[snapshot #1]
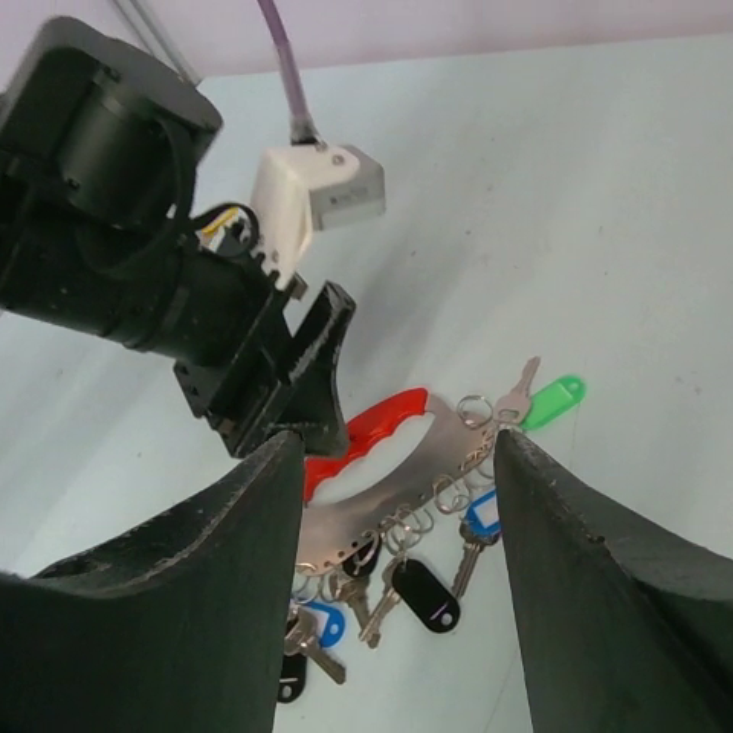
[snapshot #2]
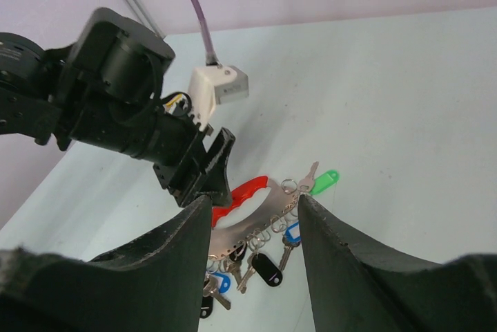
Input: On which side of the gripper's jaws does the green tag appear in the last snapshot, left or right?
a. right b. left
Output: a
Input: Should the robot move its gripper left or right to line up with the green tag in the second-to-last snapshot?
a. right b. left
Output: a
